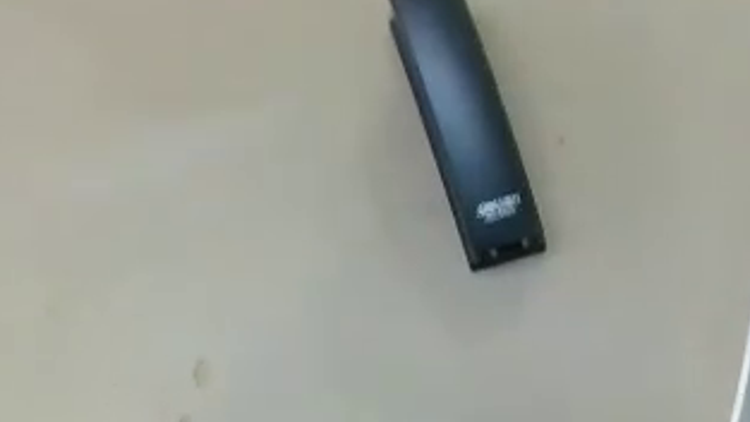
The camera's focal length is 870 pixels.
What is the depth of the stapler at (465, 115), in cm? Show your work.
True size ≈ 3.0 cm
Endpoints: (426, 129), (501, 104)
Size in the image = √((501 − 426)² + (129 − 104)²) = 79 px
Depth = focal length × true size / size in the image = 870 × 3.0 / 79 = 33.0 cm
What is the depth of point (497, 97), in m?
0.31
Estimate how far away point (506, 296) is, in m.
0.34
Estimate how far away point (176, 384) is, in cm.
37.6
